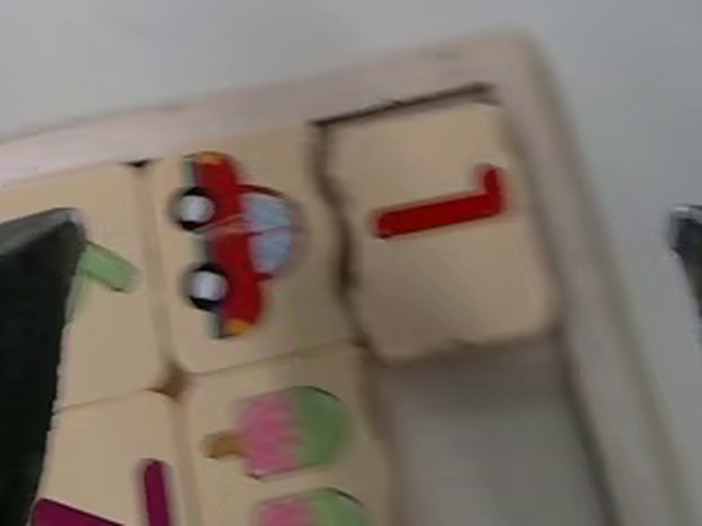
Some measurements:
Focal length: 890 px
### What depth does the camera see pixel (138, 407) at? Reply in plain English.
12.8cm from the camera.

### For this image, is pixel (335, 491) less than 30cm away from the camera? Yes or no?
Yes.

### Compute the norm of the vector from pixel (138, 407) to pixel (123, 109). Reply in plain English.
4.8cm or so.

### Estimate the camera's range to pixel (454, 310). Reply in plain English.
13.0cm or so.

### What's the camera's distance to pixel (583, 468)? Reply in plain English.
The camera is 12.6cm from pixel (583, 468).

